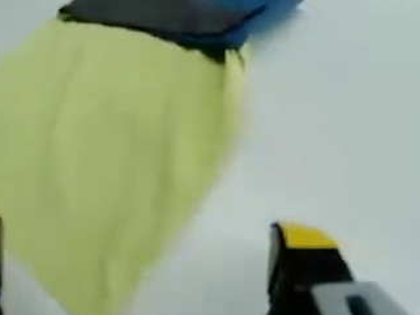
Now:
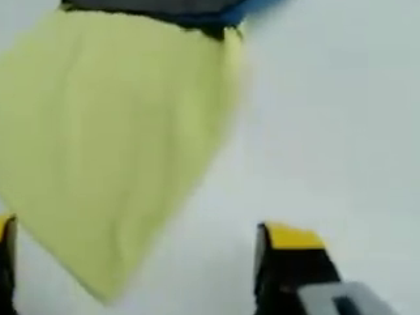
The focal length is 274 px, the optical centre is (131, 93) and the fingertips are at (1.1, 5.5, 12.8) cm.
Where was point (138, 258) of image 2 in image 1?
[127, 294]
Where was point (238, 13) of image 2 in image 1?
[241, 34]
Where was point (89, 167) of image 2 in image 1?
[80, 192]
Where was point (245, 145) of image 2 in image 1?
[246, 170]
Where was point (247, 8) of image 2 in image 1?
[250, 28]
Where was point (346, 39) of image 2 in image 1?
[351, 64]
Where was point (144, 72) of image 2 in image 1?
[140, 94]
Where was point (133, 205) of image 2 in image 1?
[124, 237]
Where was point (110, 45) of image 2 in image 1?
[107, 61]
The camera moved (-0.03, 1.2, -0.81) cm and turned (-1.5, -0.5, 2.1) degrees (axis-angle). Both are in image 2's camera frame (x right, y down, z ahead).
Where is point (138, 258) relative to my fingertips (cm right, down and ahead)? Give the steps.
Match in image 1: (127, 294)
Lens distortion: too large to triangulate
Estimated depth ≈ 13.4 cm
Right of the camera ≈ 0.4 cm
Down from the camera ≈ 9.2 cm
Offset = (right, down, depth) - fingertips = (0.4, 9.2, 13.4) - (1.1, 5.5, 12.8) = (-0.7, 3.7, 0.6) cm
Between the fingers? no
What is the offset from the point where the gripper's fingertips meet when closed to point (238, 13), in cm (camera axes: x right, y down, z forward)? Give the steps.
Match in image 1: (241, 34)
Lens distortion: too large to triangulate
Estimated depth ≈ 25.4 cm
Right of the camera ≈ 10.7 cm
Down from the camera ≈ -8.0 cm
Offset = (right, down, depth) - fingertips = (10.7, -8.0, 25.4) - (1.1, 5.5, 12.8) = (9.6, -13.5, 12.6) cm
Between the fingers? no
